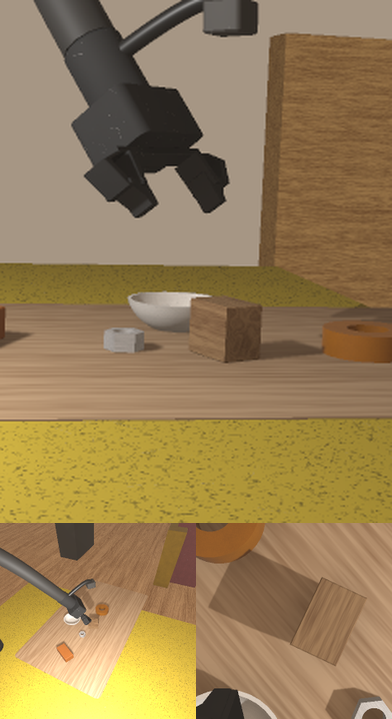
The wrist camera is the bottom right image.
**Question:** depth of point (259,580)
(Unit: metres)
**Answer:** 0.234 m

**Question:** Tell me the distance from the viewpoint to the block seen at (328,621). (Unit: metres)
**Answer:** 0.187 m

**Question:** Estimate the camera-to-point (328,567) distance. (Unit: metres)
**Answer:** 0.228 m

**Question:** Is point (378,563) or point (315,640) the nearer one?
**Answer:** point (315,640)

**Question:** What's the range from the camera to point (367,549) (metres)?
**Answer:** 0.225 m

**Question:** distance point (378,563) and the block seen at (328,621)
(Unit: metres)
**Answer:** 0.071 m

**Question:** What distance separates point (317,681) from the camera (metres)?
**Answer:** 0.226 m

